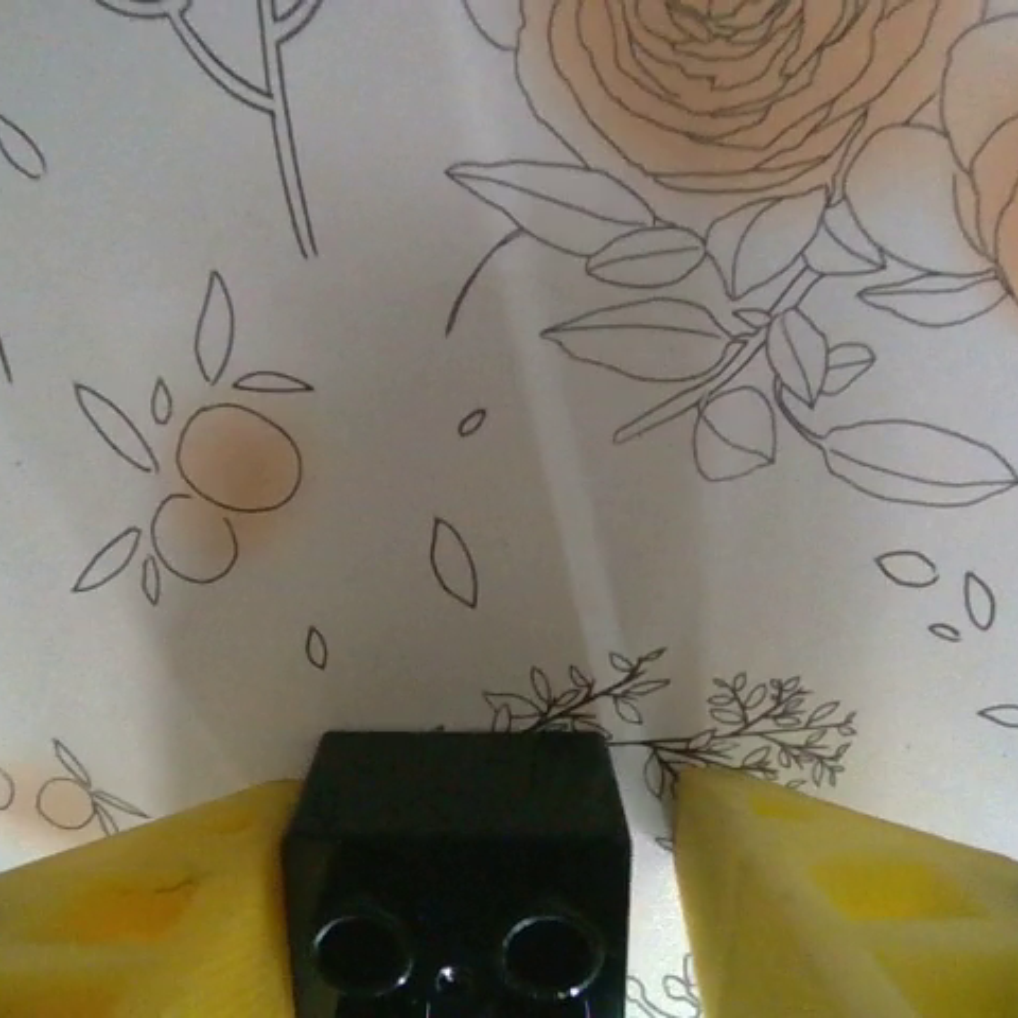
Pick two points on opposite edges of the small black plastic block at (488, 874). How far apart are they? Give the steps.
Actual size ~ 3.2 cm
Edges: (285, 874), (628, 874)
Size in pixels = 628 - 285 = 343 px
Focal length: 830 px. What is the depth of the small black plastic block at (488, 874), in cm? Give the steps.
Distance = focal length * actual size / size in pixels = 830 * 3.2 / 343 = 7.7 cm
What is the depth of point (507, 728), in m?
0.091
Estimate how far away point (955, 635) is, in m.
0.088
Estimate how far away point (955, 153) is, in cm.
7.6
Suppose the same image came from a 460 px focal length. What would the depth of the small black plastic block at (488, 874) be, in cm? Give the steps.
Distance = focal length * actual size / size in pixels = 460 * 3.2 / 343 = 4.3 cm
